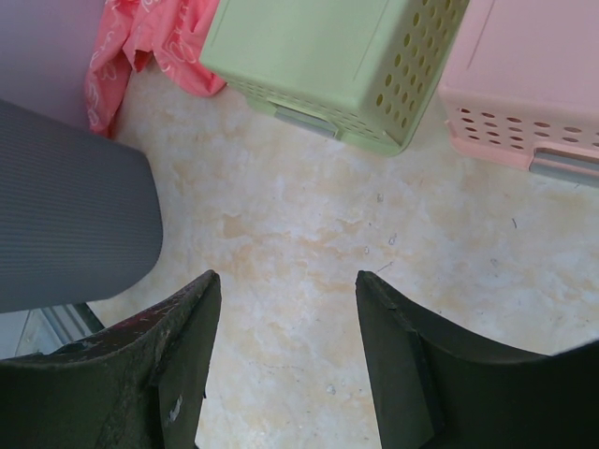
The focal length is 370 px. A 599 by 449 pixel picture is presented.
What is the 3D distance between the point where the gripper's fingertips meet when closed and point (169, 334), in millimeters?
68

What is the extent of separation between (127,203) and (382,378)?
0.429 metres

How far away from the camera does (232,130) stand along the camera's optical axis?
43.2 cm

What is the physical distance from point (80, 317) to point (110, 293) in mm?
150

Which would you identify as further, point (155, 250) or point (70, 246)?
point (155, 250)

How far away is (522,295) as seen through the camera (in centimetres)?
25.3

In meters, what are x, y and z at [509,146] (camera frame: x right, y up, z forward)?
(0.147, 0.057, 0.254)

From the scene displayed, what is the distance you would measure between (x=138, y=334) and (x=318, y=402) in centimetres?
29.2

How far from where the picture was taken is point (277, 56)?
11.49 inches

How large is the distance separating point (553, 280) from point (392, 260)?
113mm

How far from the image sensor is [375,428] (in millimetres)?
302

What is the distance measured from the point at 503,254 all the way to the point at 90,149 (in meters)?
0.457

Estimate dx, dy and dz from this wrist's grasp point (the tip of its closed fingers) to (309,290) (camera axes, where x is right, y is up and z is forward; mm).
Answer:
(13, -40, 202)

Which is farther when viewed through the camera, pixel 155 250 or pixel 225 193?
pixel 155 250

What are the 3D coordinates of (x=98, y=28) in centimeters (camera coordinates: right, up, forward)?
(-32.1, 31.9, 58.0)

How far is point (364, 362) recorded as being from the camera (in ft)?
1.028

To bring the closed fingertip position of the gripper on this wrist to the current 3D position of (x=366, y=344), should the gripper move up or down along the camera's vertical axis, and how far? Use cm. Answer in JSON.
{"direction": "down", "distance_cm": 2.1}

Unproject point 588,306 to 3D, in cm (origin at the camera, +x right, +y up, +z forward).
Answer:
(18.6, -5.1, 23.3)

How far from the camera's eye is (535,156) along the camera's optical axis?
0.800 feet

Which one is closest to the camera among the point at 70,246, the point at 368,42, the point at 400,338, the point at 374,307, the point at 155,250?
the point at 400,338

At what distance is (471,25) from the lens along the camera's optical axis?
209mm

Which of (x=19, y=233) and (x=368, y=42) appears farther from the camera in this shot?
(x=19, y=233)

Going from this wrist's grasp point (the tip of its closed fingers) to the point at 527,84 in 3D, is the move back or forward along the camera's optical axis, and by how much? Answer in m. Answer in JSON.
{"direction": "forward", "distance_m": 0.042}

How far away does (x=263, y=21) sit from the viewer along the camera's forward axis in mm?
304

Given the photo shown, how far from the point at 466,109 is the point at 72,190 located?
0.394 metres

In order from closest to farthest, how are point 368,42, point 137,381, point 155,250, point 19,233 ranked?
1. point 137,381
2. point 368,42
3. point 19,233
4. point 155,250

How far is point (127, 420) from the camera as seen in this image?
0.066 m
